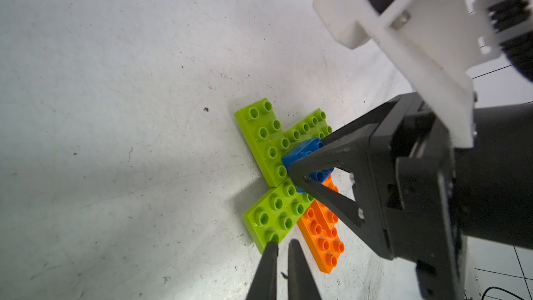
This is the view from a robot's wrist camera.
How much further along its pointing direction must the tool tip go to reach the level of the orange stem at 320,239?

Along where the gripper points, the separation between its tips and the orange stem at 320,239 is 0.062 meters.

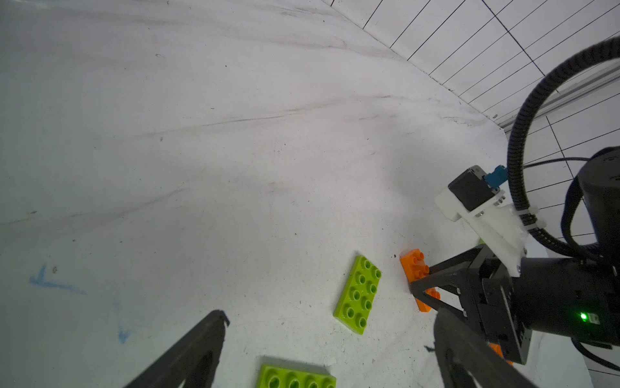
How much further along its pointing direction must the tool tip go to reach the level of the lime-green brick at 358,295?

Along where the gripper points, the separation between its tips and the lime-green brick at 358,295 is 0.086 meters.

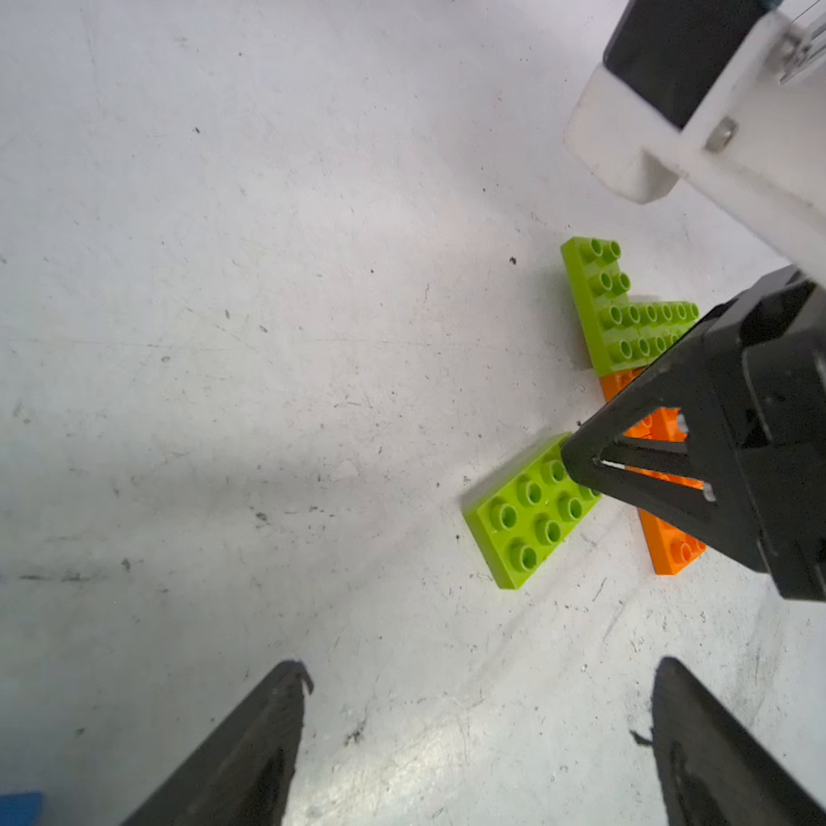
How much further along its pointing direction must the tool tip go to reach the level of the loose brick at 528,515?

Along where the gripper points, the separation between its tips and the loose brick at 528,515 is 0.077 meters.

